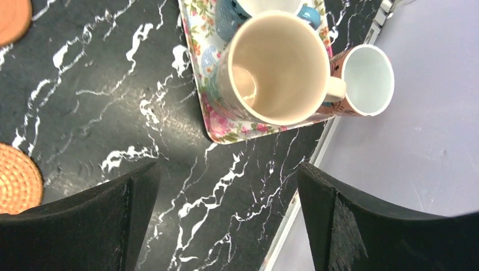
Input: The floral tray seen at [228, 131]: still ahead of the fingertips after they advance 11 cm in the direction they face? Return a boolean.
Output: True
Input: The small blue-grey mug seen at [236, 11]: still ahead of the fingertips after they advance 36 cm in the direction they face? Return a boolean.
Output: False
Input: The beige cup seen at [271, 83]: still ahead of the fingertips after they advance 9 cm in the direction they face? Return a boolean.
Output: True
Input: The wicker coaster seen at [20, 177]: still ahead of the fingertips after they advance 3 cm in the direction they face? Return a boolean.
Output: True
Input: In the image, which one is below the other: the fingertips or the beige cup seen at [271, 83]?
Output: The fingertips
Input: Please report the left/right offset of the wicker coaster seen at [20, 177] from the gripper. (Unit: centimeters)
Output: 21.9 left
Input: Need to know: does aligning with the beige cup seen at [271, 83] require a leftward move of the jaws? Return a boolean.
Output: False
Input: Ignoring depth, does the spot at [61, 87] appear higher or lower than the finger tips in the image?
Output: Higher
